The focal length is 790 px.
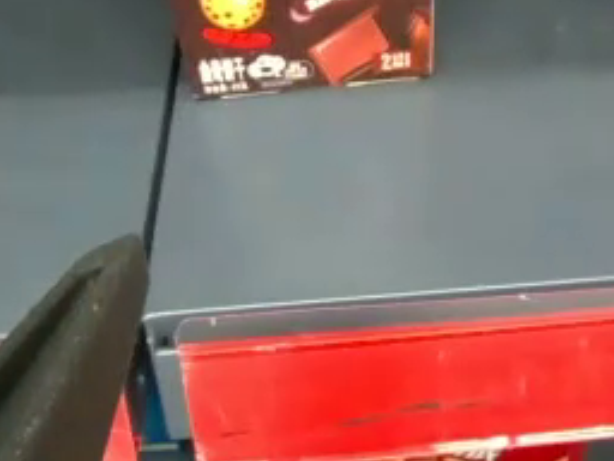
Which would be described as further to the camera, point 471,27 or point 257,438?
point 471,27

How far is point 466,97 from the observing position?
0.914 ft

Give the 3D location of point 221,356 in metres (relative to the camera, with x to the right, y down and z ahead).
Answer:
(-0.022, 0.033, 0.209)

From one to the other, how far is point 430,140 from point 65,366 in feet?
0.605

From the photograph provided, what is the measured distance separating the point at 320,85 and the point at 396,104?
0.029 m

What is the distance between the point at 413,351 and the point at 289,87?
0.389ft

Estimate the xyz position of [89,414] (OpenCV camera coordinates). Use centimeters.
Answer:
(-2.7, 2.3, 10.2)

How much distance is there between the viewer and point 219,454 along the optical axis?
0.217m

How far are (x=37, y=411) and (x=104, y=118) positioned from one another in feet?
0.696

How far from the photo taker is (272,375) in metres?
0.210

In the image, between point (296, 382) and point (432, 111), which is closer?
point (296, 382)

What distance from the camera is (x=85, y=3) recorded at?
35.9 centimetres

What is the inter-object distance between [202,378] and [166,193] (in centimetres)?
6.7

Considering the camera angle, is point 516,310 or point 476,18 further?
point 476,18

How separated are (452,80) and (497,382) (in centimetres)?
12.4

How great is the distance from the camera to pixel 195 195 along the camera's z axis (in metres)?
0.250

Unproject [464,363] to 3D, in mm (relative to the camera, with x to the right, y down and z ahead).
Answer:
(43, 36, 208)

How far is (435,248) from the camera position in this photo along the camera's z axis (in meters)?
0.223

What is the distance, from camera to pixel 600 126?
26.0 cm

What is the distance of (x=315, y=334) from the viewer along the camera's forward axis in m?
0.210

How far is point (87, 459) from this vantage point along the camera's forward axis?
10.0 cm
